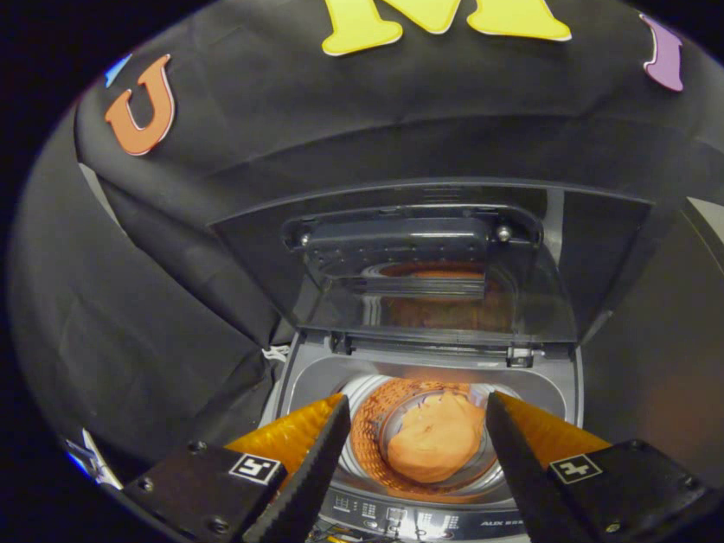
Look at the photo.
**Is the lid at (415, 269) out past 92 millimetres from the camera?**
Yes

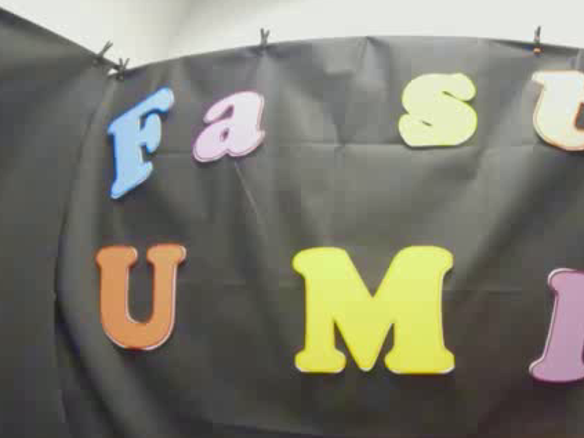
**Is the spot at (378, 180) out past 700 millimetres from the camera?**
Yes

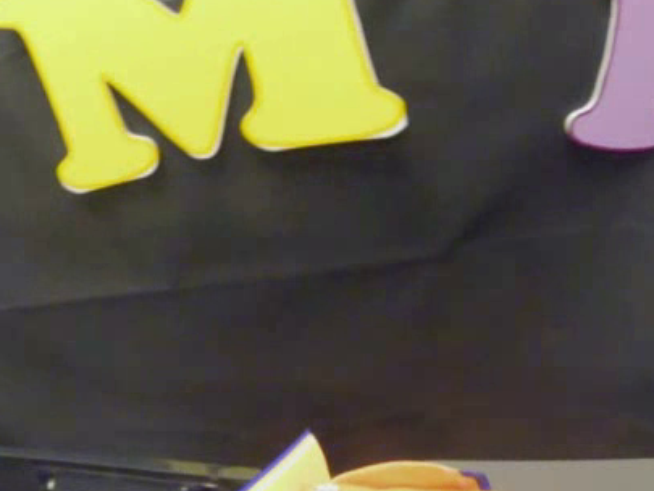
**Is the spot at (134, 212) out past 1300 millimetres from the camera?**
No

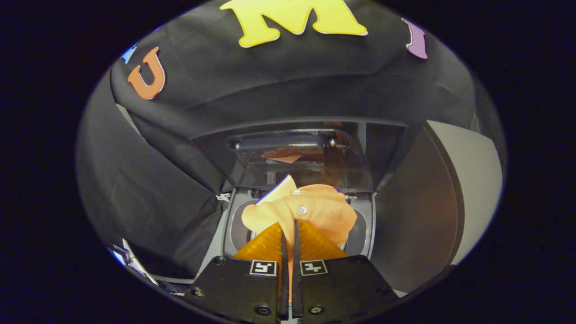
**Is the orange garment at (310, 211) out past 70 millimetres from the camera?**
Yes

